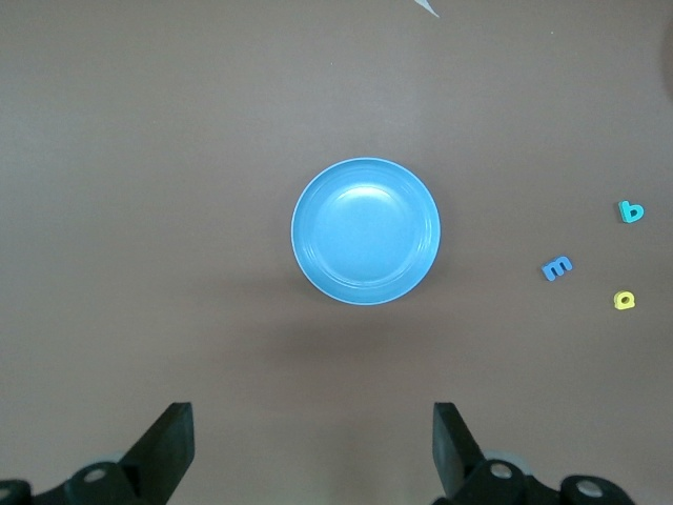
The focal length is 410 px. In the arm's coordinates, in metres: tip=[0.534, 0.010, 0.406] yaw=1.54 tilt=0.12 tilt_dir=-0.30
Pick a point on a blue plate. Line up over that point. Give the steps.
Blue plate: pixel (364, 230)
Going straight down, the gripper lands at: (341, 242)
Offset right in the image ~ 0.031 m
Offset up in the image ~ 0.015 m
Image right, in the arm's axes = (cos(yaw), sin(yaw)) = (cos(1.54), sin(1.54)) = (0.031, 1.000)
Image up, in the arm's axes = (-sin(yaw), cos(yaw)) = (-1.000, 0.031)
Move = offset right * image right + offset up * image up = 0.031 * (0.031, 1.000) + 0.015 * (-1.000, 0.031) = (-0.014, 0.031) m
New position = tip + move = (0.534, 0.010) + (-0.014, 0.031) = (0.520, 0.041) m
Distance to move = sqrt((-0.014)**2 + 0.031**2) = 0.034 m
Lined up before moving (within 0.02 m)? 0.034 >= 0.02, so no
